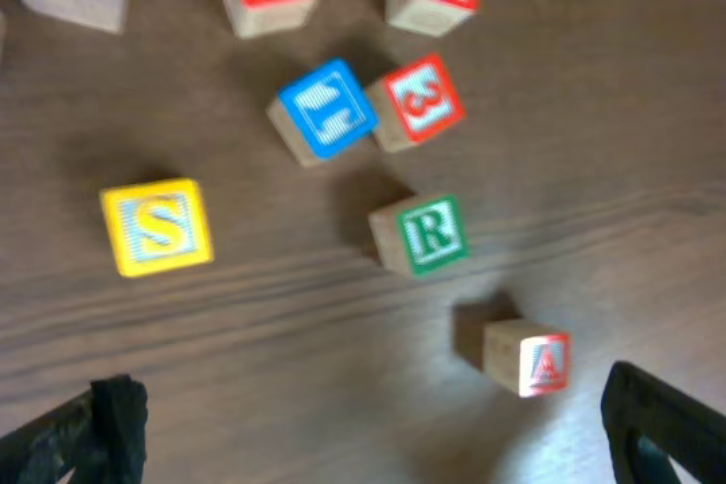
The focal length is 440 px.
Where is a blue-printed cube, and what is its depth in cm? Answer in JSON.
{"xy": [320, 112], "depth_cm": 17.3}
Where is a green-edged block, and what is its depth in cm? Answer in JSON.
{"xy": [430, 222], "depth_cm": 19.3}
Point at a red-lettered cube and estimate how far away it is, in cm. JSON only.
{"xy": [412, 94], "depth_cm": 18.6}
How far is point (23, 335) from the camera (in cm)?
16.9
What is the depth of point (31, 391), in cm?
17.1
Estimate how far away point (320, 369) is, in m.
0.213
